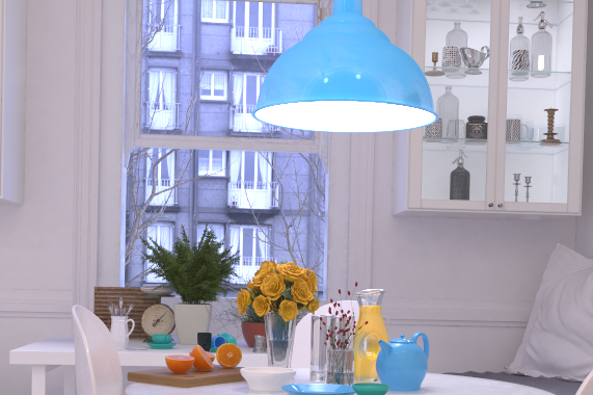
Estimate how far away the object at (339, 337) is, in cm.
245.5
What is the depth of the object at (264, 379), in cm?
241.8
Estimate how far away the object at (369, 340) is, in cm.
265.6
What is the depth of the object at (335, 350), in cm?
267.4
